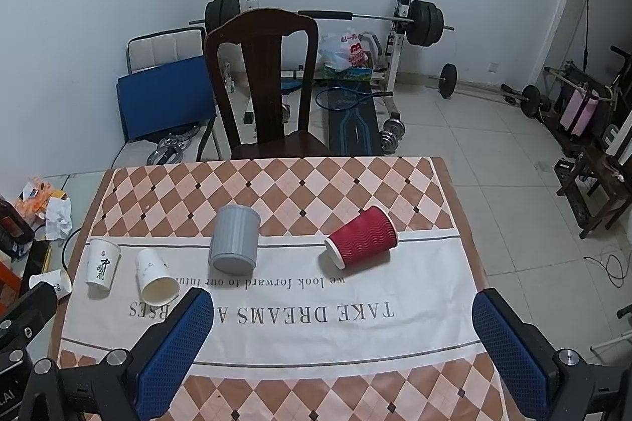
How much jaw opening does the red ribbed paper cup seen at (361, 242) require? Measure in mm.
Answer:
Maybe 78mm.
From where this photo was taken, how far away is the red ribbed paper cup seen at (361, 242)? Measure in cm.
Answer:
About 51.9cm from the camera.
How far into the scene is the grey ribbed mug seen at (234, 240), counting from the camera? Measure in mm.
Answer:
Around 483mm.
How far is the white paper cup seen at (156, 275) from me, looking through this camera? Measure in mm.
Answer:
434mm from the camera.
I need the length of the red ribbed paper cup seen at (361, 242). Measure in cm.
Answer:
Looks like 12.0cm.
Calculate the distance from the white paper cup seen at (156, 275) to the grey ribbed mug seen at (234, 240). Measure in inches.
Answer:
Approximately 5.9in.
